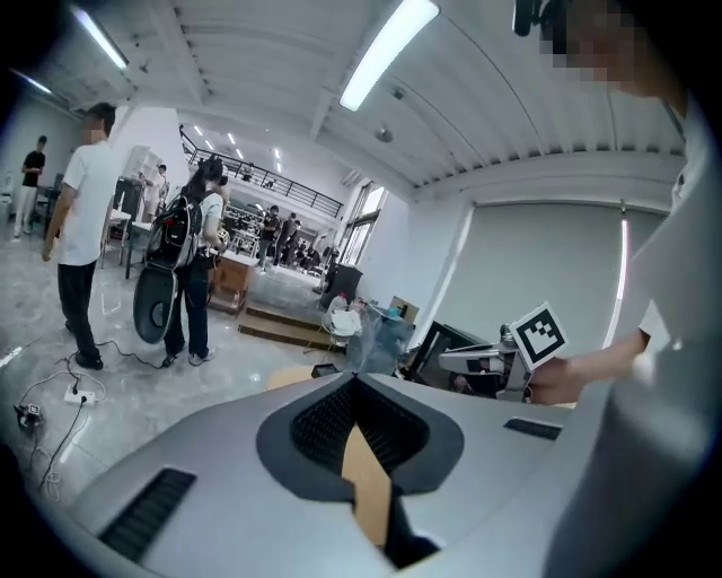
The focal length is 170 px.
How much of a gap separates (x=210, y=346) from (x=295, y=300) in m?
1.740

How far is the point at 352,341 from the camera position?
88.60 inches

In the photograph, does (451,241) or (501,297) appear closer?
(501,297)

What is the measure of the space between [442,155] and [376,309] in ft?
7.059

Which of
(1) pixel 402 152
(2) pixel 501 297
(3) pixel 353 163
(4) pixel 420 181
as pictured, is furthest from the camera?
(4) pixel 420 181

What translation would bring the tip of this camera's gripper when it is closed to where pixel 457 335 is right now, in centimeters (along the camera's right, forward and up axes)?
(51.5, 70.4, -20.2)

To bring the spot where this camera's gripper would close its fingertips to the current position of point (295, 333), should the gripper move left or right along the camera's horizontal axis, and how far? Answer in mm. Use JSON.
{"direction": "left", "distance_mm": 855}

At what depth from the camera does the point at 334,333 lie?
1761 millimetres

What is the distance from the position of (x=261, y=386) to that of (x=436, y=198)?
3.224 meters

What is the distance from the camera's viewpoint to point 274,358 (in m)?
1.638

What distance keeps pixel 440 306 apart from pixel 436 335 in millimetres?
1287

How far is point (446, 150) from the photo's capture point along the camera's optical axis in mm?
1609

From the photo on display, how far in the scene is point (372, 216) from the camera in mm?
4869

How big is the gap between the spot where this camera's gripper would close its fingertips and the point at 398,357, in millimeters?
1769

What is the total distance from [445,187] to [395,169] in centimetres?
88.6

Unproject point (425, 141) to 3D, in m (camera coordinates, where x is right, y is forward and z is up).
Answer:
(0.808, 1.604, 1.763)

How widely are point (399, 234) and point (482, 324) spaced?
2.073 meters

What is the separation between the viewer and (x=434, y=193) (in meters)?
2.333

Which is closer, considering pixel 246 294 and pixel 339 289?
pixel 246 294

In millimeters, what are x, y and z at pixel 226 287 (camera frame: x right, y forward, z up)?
(-1711, 1884, 6)

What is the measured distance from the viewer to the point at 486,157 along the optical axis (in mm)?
1389

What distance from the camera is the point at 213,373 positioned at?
1.064 metres

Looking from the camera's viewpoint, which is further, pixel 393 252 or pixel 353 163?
pixel 393 252

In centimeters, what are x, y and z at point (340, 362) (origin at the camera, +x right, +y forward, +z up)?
(-23.8, 207.3, -96.4)

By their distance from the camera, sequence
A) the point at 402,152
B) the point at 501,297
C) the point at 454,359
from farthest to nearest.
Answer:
the point at 402,152 > the point at 501,297 > the point at 454,359

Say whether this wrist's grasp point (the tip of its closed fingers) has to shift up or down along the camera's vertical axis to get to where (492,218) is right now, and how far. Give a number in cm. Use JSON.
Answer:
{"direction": "up", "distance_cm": 89.0}

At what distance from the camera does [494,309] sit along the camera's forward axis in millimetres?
1450
